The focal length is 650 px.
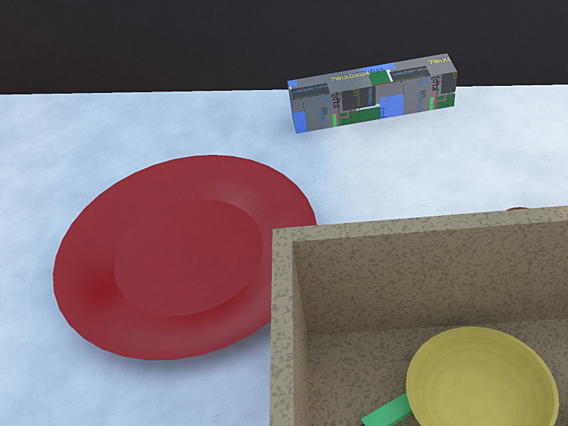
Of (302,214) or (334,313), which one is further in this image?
(302,214)

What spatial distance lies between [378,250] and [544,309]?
0.15 m

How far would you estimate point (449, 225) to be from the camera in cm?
44.4

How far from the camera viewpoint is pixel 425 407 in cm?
46.7

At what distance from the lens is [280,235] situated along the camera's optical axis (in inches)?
17.93

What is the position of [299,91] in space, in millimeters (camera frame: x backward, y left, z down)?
(-694, -16, -129)

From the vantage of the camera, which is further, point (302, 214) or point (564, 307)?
point (302, 214)

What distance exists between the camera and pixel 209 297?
57.2 cm

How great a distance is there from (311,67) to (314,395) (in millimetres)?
663

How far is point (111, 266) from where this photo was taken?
0.61 m

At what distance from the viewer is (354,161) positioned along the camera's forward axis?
67.7cm

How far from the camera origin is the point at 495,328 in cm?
51.8

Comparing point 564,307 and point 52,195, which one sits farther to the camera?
point 52,195

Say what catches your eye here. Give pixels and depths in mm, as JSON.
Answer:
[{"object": "box", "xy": [372, 93], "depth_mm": 693}, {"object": "plate", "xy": [177, 257], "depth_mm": 608}]

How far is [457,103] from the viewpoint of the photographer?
72.4 centimetres

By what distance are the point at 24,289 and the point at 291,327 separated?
1.058 feet

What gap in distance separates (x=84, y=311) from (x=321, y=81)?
34.1cm

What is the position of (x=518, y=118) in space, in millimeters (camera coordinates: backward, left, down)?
(-693, -250, -100)
